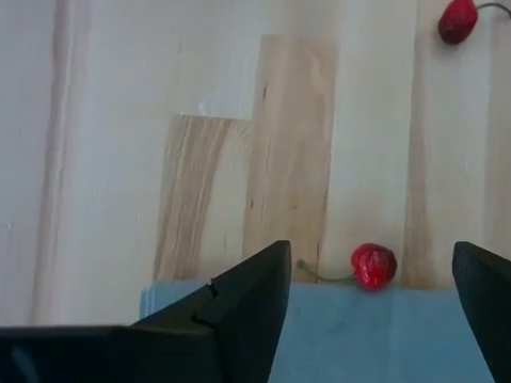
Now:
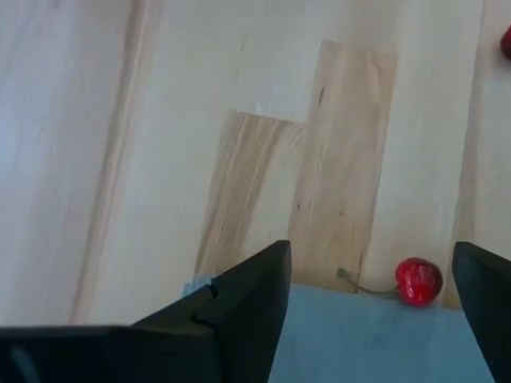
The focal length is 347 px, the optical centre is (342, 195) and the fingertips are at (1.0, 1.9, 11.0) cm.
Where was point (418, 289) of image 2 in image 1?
[373, 273]
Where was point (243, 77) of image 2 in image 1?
[183, 78]
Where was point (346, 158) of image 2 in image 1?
[294, 152]
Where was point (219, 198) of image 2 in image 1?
[170, 202]
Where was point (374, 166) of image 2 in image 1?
[324, 158]
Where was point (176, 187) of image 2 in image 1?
[125, 194]
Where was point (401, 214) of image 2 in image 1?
[354, 203]
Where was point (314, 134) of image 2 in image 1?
[260, 131]
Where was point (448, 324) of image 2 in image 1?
[406, 305]
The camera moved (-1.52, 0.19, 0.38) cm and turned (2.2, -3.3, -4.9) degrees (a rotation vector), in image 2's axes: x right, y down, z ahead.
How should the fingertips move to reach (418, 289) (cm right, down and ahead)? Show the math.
Same point in image 1: (373, 273)
Lens distortion: small
Corrected for the turn = (373, 273) rotated by (-2.2, 3.3, 4.9) degrees = (386, 291)
Disparity in x = 386 - 418 = -32 px
Pixels from centre = 386 - 342 = 44 px
Depth = (focal length * move right - pixels from centre * move ahead) / disparity = (347 * (-1.52) - 44 * 0.38) / (-32) = (-527.44 - 16.72) / (-32) = -544.16 / (-32) = 17.0 cm
Right of the camera = (x - centre x) * depth / focal length = (418 - 342) * 17.0 / 347 = 3.7 cm
Down from the camera = (y - centre y) * depth / focal length = (289 - 195) * 17.0 / 347 = 4.6 cm
From the fingertips = (right, down, depth) - fingertips = (3.7, 4.6, 17.0) - (1.0, 1.9, 11.0) = (2.7, 2.7, 6.0) cm
Would closing now pinch that exact spot? no
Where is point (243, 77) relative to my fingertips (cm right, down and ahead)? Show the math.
Same point in image 1: (183, 78)
Lens distortion: small
Corrected for the turn = (183, 78) rotated by (-2.2, 3.3, 4.9) degrees = (218, 83)
Disparity in x = 218 - 243 = -25 px
Pixels from centre = 218 - 342 = -124 px
Depth = (focal length * move right - pixels from centre * move ahead) / disparity = (347 * (-1.52) - (-124) * 0.38) / (-25) = (-527.44 - (-47.12)) / (-25) = -480.32 / (-25) = 19.2 cm
Right of the camera = (x - centre x) * depth / focal length = (243 - 342) * 19.2 / 347 = -5.5 cm
Down from the camera = (y - centre y) * depth / focal length = (77 - 195) * 19.2 / 347 = -6.5 cm
From the fingertips = (right, down, depth) - fingertips = (-5.5, -6.5, 19.2) - (1.0, 1.9, 11.0) = (-6.5, -8.4, 8.2) cm
Would closing now pinch that exact spot? no
